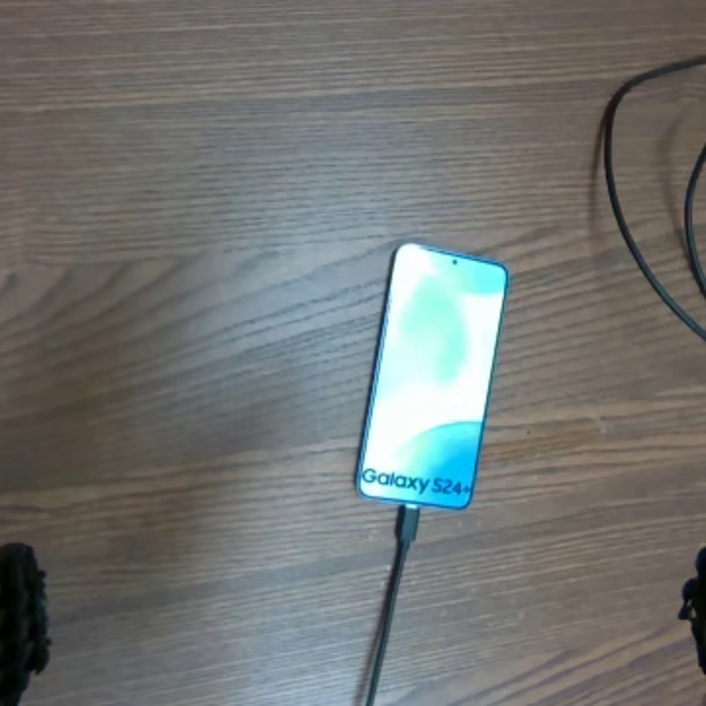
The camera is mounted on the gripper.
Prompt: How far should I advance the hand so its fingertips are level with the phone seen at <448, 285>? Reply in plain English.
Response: Approximately 30.5 centimeters.

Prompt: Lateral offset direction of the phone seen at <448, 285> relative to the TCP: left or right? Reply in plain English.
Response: I'm going with right.

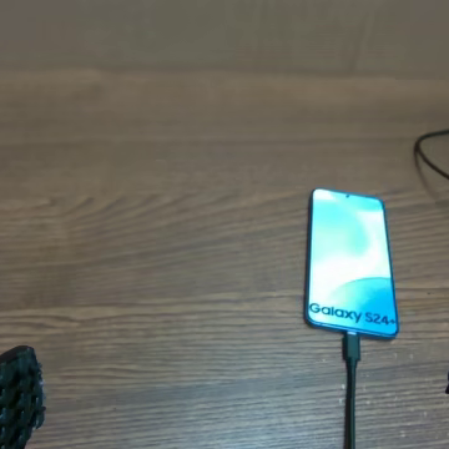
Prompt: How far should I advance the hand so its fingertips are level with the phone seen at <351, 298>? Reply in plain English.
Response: Approximately 20.7 centimeters.

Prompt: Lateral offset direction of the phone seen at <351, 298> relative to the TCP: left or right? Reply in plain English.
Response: I'm going with right.

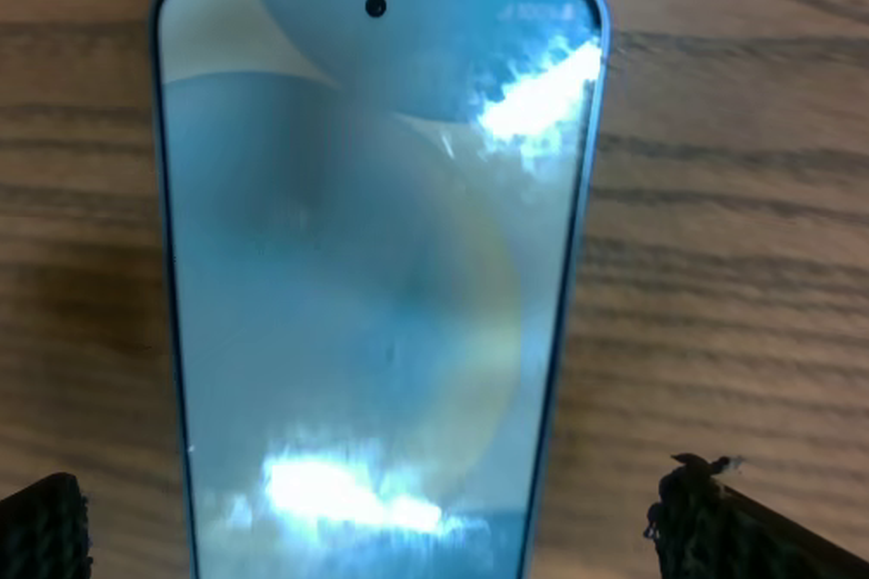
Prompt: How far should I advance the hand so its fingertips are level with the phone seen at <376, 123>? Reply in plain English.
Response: Approximately 3.4 centimeters.

